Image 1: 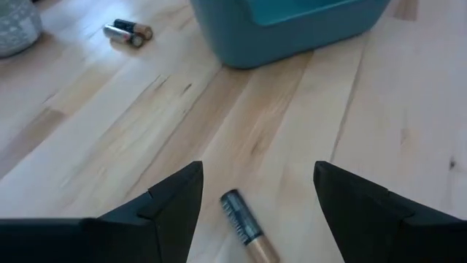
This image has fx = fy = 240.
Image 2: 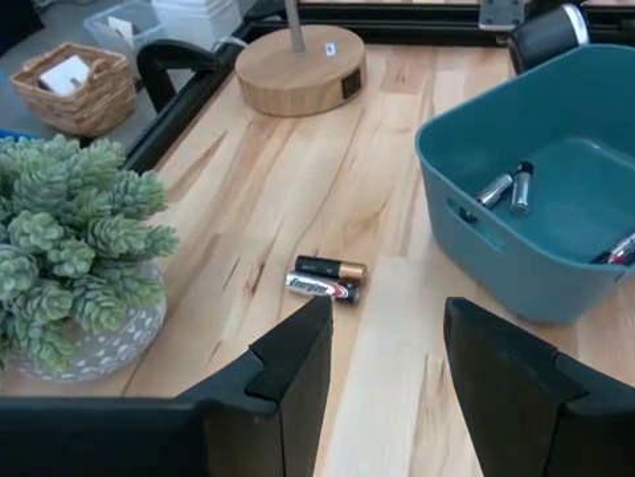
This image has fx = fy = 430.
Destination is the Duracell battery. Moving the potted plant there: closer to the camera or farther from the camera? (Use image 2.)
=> Farther
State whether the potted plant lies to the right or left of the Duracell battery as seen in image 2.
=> Left
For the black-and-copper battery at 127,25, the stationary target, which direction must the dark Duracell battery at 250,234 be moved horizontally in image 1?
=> Left
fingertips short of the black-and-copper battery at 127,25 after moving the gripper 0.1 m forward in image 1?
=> Yes
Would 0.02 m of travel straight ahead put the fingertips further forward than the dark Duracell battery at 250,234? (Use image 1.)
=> Yes
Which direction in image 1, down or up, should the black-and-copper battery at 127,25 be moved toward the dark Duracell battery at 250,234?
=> Down
